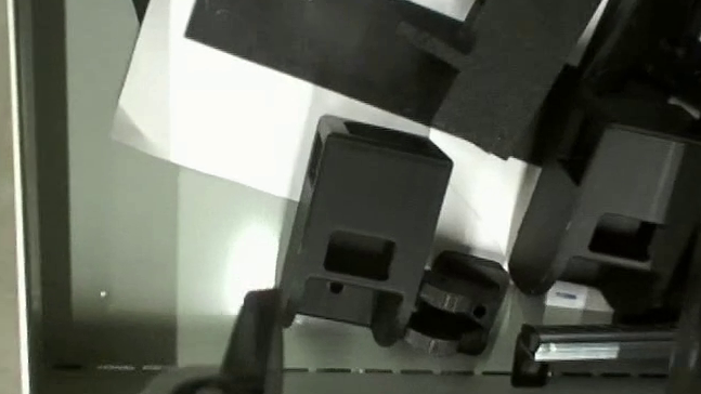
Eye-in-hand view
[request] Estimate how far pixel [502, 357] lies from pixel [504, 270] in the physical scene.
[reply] around 1.6 in
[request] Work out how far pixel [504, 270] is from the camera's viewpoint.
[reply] around 12.8 in
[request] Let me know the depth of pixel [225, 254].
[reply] around 12.6 in
